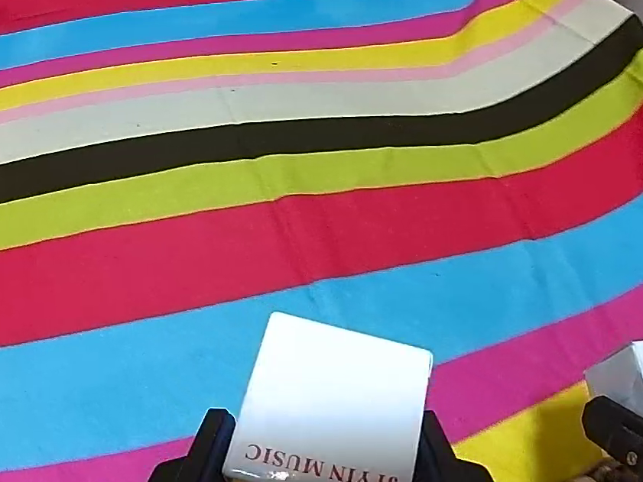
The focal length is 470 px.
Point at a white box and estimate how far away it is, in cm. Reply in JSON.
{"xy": [330, 418], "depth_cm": 9.9}
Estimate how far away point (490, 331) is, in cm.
26.0
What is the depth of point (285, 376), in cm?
10.3
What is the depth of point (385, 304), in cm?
25.8
